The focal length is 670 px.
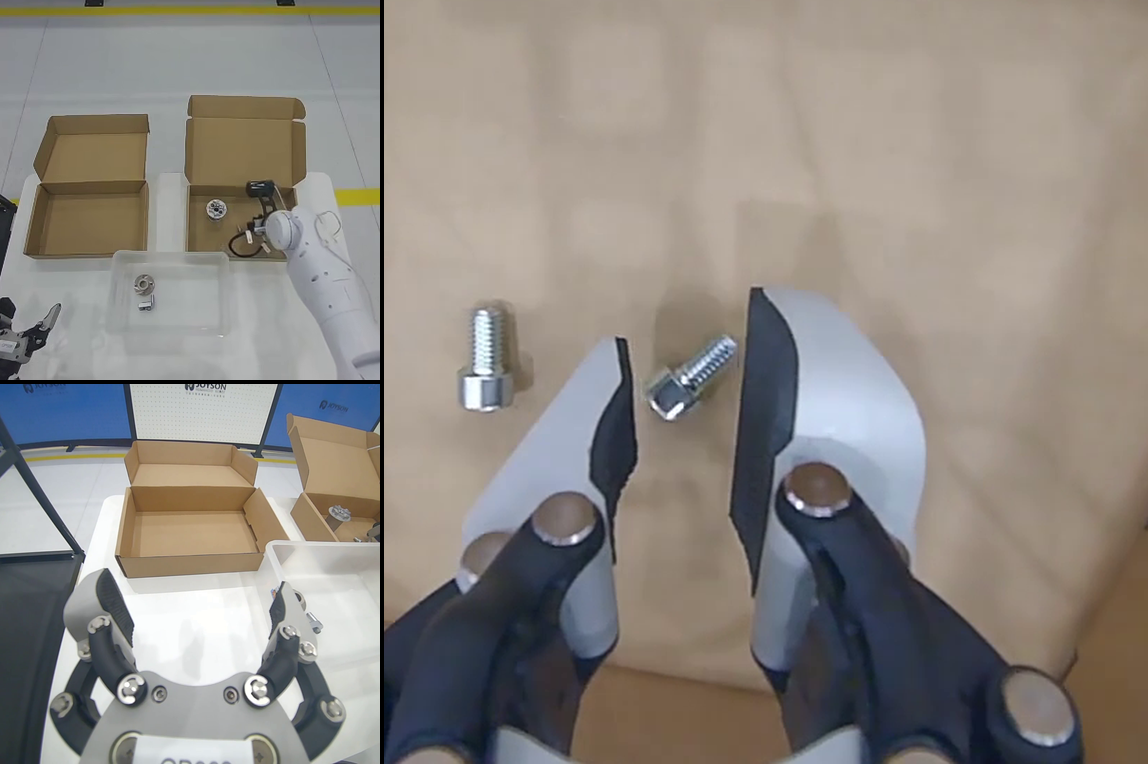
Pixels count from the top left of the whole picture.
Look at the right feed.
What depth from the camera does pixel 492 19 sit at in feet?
0.38

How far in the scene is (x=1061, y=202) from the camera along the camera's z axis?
0.13 m

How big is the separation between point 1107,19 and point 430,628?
140 mm

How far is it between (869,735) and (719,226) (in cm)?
9.3

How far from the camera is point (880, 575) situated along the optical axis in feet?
0.27

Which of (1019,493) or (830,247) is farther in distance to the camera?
(1019,493)

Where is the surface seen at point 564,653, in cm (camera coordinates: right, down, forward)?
(-2.5, 3.3, 8.3)

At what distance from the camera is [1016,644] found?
0.18 meters

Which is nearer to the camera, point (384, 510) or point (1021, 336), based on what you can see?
point (1021, 336)

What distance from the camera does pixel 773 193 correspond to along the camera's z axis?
13.0 centimetres

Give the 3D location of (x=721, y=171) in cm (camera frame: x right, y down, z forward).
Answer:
(-0.9, -4.0, 12.8)

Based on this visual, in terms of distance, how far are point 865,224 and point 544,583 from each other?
88 millimetres

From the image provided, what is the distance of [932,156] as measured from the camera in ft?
0.41

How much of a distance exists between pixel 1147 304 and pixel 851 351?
0.07 metres

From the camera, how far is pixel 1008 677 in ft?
0.25

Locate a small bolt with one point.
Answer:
(687,382)

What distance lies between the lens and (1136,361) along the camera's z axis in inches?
5.68

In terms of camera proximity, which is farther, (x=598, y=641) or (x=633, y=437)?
(x=633, y=437)
